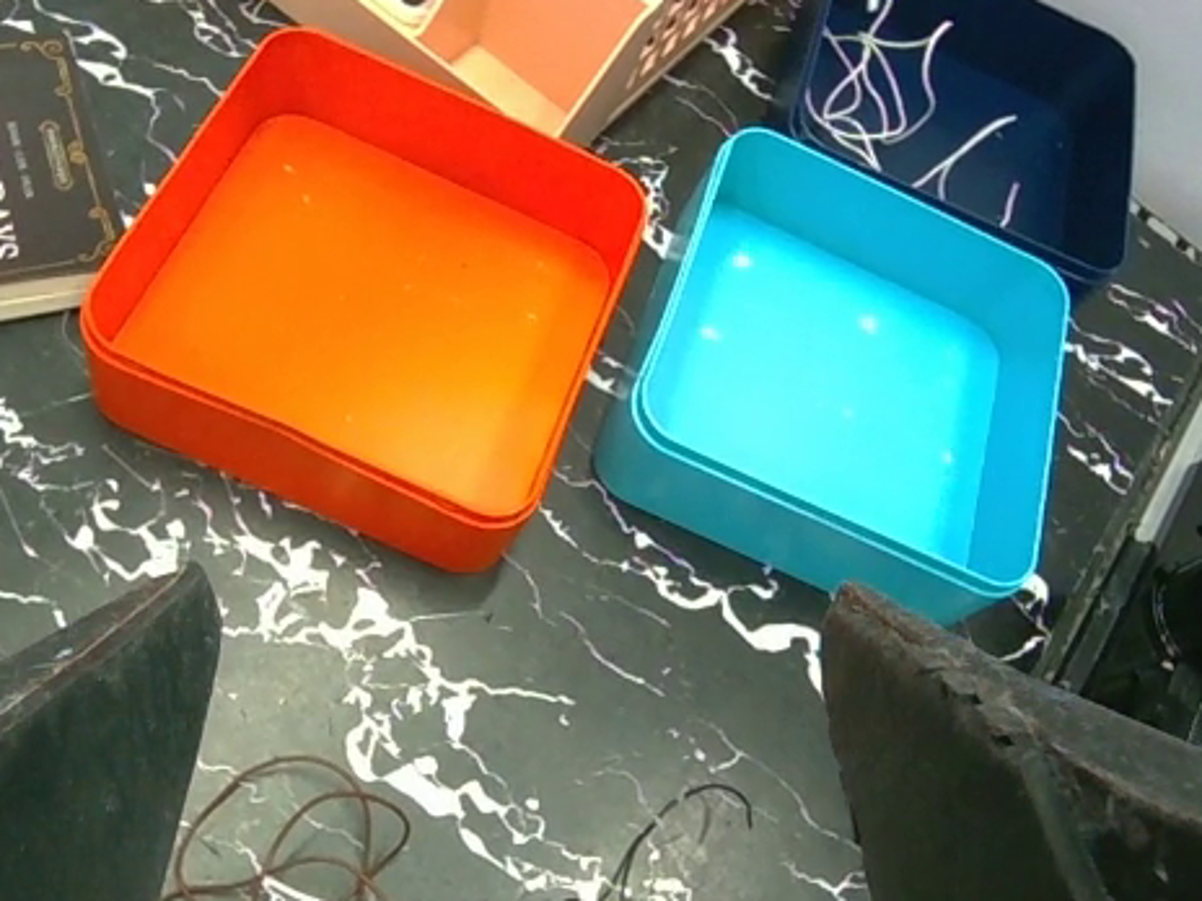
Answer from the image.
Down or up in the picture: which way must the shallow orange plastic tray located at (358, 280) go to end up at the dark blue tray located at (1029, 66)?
up
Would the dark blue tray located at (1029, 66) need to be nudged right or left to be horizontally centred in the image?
left
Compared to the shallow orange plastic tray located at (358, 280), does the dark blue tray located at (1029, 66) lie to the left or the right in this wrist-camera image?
right
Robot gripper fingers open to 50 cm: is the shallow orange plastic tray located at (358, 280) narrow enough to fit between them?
Yes
